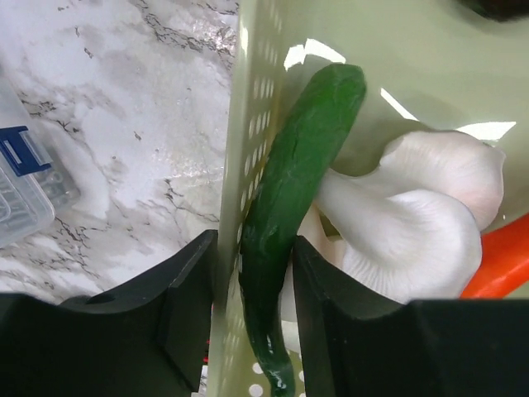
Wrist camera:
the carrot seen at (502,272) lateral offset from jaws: right 0.120 meters
